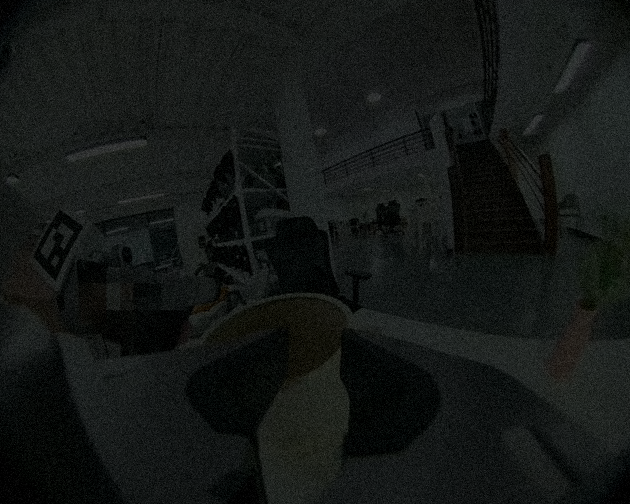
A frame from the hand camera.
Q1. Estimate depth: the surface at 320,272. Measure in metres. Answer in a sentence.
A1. It's 1.31m away.

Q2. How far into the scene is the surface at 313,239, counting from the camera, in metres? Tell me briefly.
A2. 1.36m, roughly.

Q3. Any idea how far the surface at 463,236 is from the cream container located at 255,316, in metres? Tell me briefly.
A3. Roughly 2.77m in a straight line.

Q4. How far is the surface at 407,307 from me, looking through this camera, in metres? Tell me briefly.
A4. Maybe 1.31m.

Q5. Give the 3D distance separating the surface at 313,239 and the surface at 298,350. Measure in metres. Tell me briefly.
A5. approx 1.13m

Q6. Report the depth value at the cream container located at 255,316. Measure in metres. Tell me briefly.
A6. Estimated at 0.25m.

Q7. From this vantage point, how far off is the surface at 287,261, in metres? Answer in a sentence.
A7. The depth is 1.27m.

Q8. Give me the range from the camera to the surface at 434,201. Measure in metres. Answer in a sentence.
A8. The depth is 2.34m.

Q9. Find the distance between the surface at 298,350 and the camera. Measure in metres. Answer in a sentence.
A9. I'd say 0.26m.

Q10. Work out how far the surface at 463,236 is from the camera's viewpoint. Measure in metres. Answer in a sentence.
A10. I'd say 1.93m.

